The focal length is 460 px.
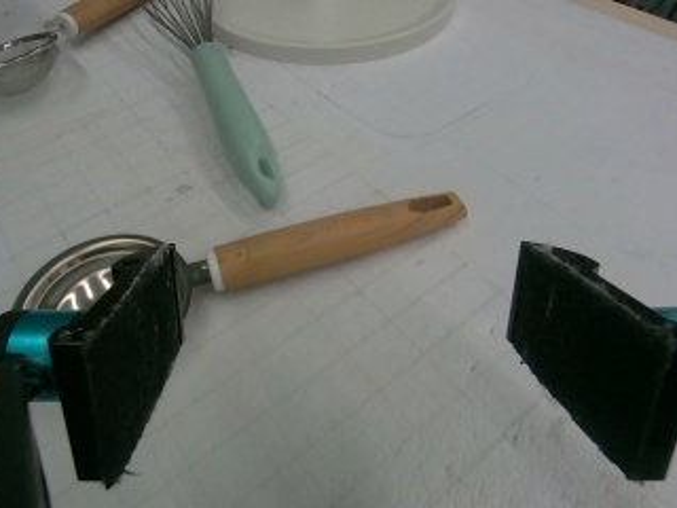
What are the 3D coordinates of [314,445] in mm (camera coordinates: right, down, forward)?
(-9, 68, 163)

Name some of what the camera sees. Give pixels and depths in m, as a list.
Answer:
- mint handle (235, 119): 0.240 m
- wooden handle (331, 242): 0.198 m
- metal scoop (89, 278): 0.192 m

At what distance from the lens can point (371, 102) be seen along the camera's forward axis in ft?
0.950

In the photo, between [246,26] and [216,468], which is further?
[246,26]

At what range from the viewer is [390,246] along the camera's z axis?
0.219 m

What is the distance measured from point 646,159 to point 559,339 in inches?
8.88

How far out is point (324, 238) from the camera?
198mm

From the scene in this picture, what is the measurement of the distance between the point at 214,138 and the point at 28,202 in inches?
4.19

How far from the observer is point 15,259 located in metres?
0.208

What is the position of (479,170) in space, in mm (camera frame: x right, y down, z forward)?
(75, -45, 254)

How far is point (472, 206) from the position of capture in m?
0.237

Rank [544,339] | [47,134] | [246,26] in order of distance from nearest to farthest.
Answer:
[544,339] → [47,134] → [246,26]

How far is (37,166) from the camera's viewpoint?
0.812 feet

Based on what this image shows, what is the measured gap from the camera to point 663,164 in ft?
0.853

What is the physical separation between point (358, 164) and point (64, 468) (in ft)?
0.633

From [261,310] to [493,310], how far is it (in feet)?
0.324

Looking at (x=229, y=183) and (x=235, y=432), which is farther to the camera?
(x=229, y=183)

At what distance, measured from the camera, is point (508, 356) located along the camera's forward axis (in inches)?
7.40
